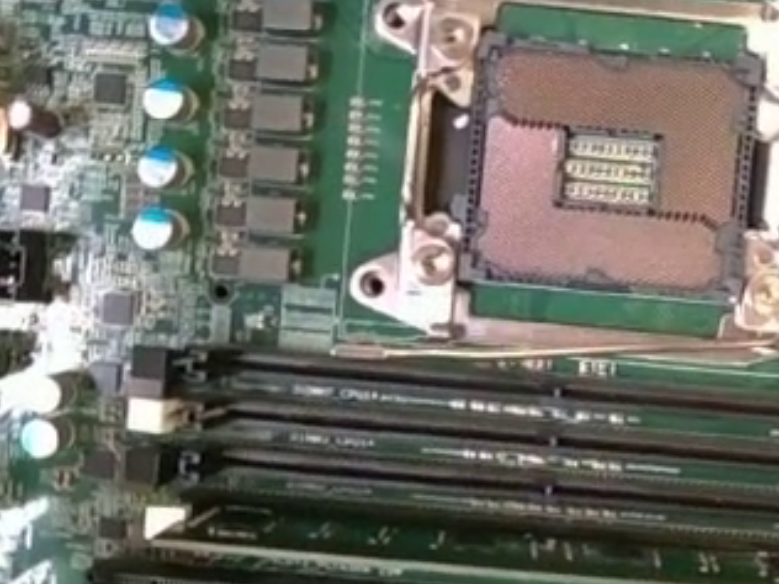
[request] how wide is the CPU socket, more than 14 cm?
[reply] nope
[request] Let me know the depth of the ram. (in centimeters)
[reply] 19.6 cm
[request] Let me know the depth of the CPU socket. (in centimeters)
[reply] 20.5 cm
